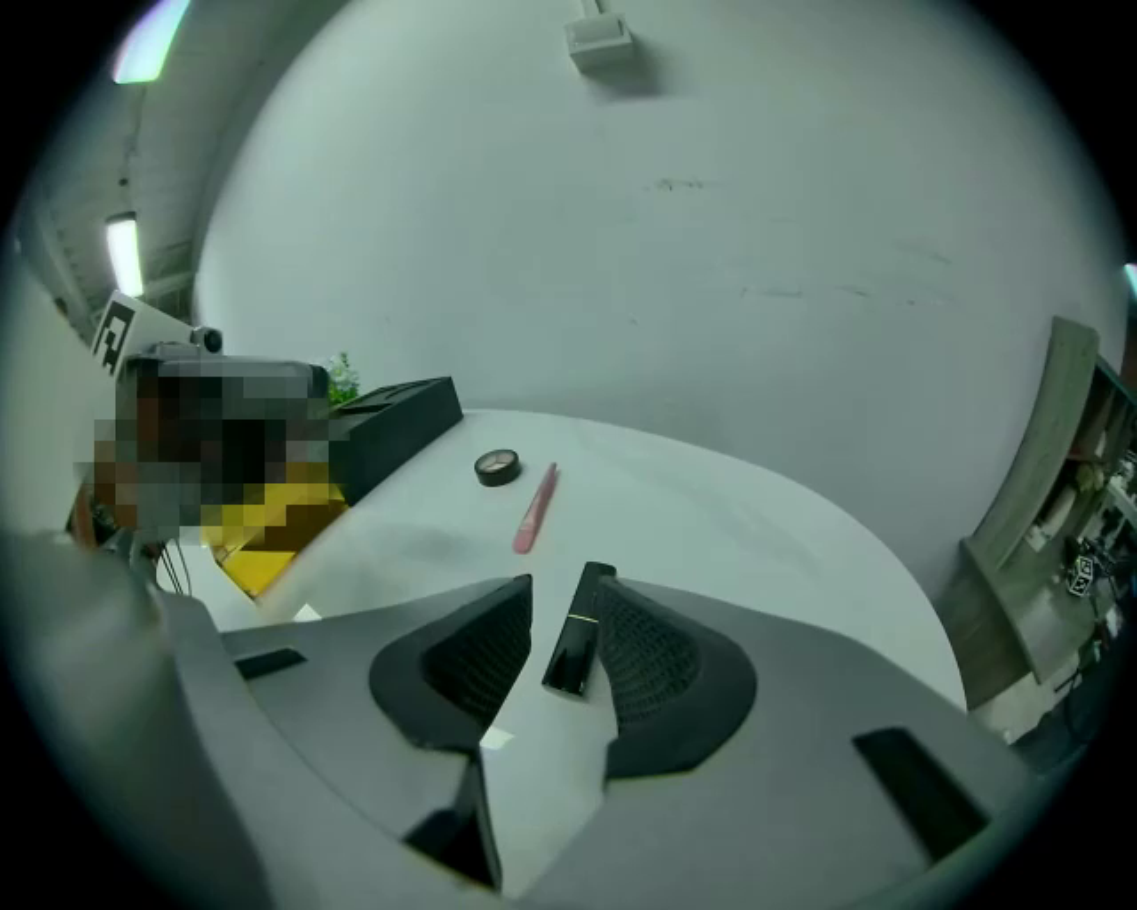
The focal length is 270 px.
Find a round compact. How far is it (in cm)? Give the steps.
Pixel: (498, 468)
Endpoints: (477, 472), (520, 462)
Apparent span = sqrt((520 - 477)^2 + (472 - 462)^2) = 44 px
Physical span: about 4.7 cm
Depth = focal length * physical span / apparent span = 270 * 4.7 / 44 = 28.8 cm
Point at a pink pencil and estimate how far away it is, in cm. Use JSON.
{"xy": [535, 505], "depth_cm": 23.3}
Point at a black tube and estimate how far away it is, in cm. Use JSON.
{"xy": [574, 658], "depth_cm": 12.1}
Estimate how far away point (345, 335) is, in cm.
55.3
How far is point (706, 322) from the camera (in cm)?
33.9
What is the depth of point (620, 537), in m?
0.20
